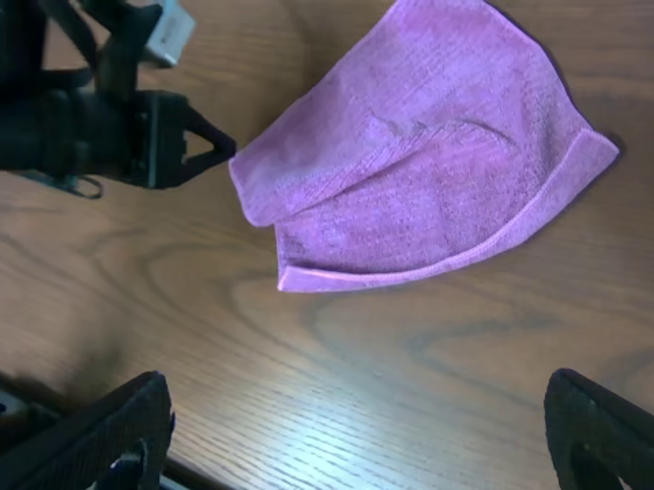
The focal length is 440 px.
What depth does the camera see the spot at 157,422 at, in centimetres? 9.2
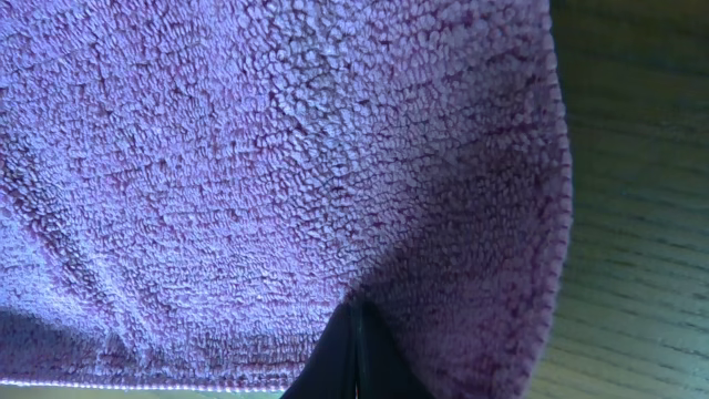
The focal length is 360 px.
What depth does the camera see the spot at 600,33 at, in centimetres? 6.1
